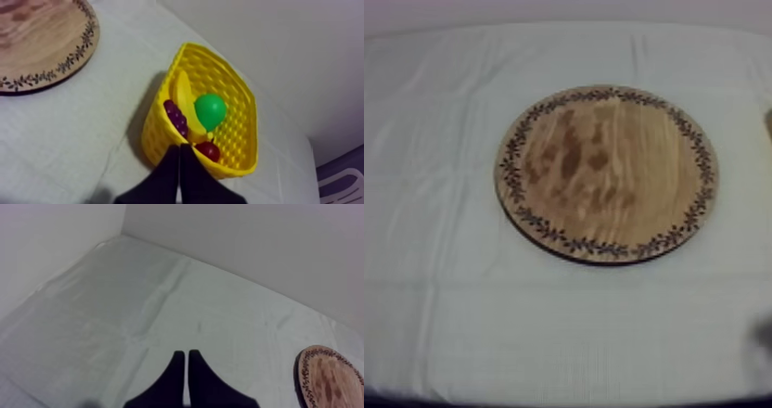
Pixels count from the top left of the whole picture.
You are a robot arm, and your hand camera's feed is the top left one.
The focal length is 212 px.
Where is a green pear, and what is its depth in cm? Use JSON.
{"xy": [210, 110], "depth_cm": 38.6}
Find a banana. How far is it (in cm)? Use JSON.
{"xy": [184, 97], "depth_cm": 37.4}
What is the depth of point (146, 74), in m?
0.398
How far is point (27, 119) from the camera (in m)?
0.217
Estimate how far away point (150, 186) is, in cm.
7.3
